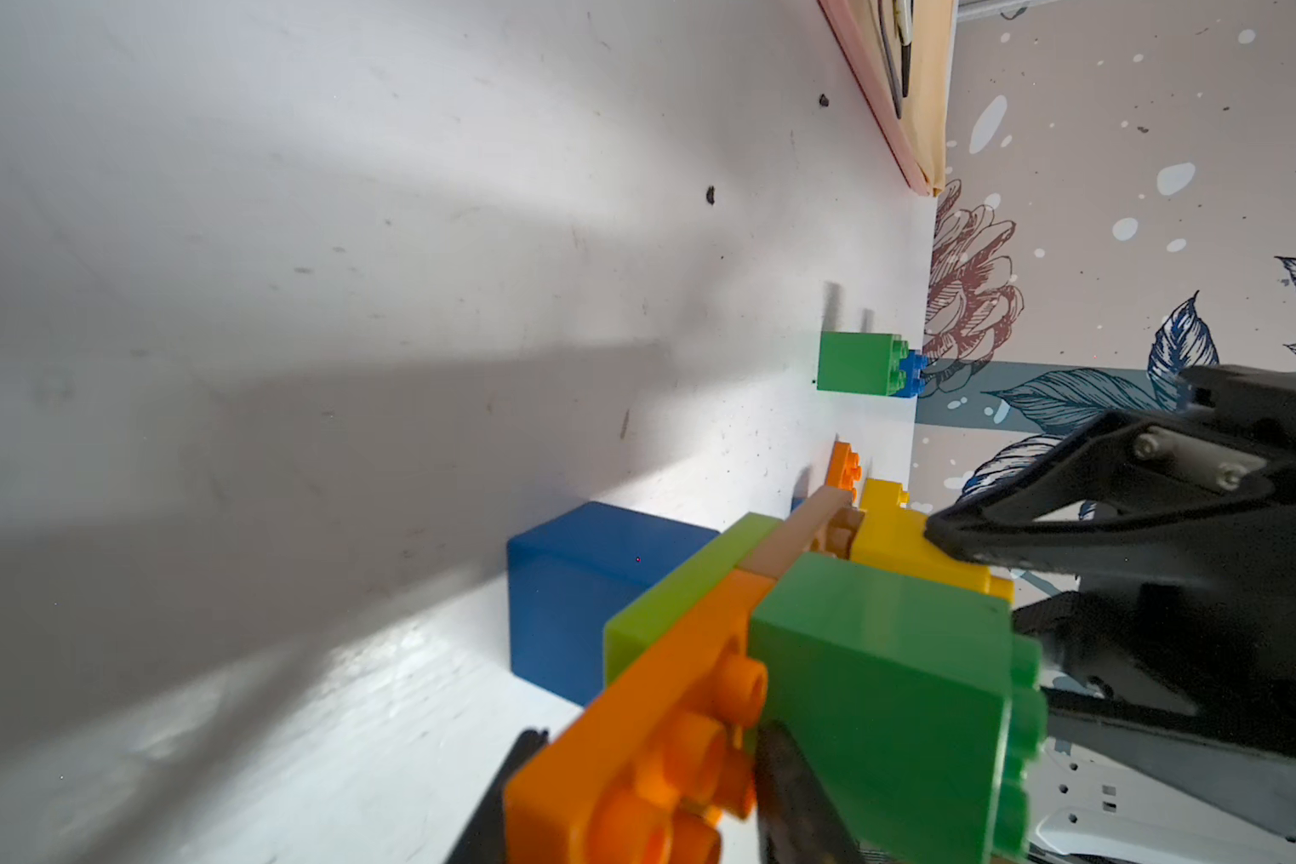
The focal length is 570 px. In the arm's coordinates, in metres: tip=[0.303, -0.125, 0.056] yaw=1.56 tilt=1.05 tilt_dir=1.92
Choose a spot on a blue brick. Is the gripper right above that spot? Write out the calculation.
Blue brick: at (582, 588)
Spot straight below the gripper: (645, 750)
Gap right in the image ≈ 0.019 m, after correcting for the viewing angle (in raw pixels, the point is left of the landing spot)
Gap up in the image ≈ 0.013 m
Image right, in the arm's axes = (cos(yaw), sin(yaw)) = (cos(1.56), sin(1.56)) = (0.011, 1.000)
Image up, in the arm's axes = (-sin(yaw), cos(yaw)) = (-1.000, 0.011)
Move = gap right × image right + gap up × image up = 0.019 × (0.011, 1.000) + 0.013 × (-1.000, 0.011) = (-0.013, 0.019) m
Goal = tip + move = (0.303, -0.125) + (-0.013, 0.019) = (0.290, -0.106) m
Distance to move = √((-0.013)² + 0.019²) = 0.023 m
Lined up (within 0.02 m)? 0.023 ≥ 0.02, so no
